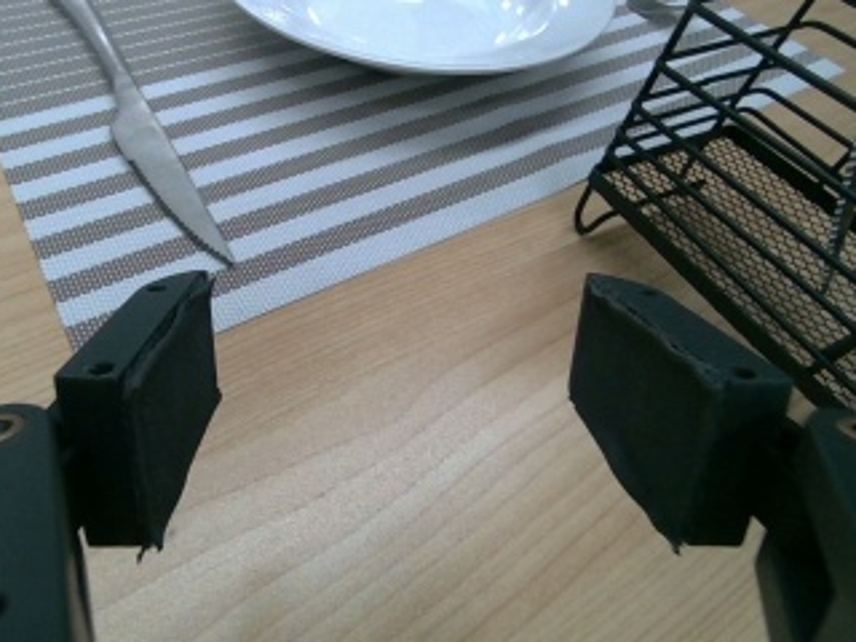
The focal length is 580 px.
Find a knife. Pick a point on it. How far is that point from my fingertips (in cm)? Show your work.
Where the fingertips would meet: pixel (410, 331), depth: about 11.2 cm
Knife: pixel (143, 132), depth: about 25.3 cm
Forward = object depth - fingertip depth = 25.3 - 11.2 = 14.1 cm
Right of the fingertips: about -10.4 cm
Down from the fingertips: about -8.5 cm
Total distance = sqrt(forward^2 + right^2 + down^2) = sqrt(14.1^2 + (-10.4)^2 + (-8.5)^2) = 19.5 cm
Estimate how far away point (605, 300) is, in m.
0.10
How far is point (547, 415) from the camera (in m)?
0.19
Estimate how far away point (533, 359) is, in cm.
20.2
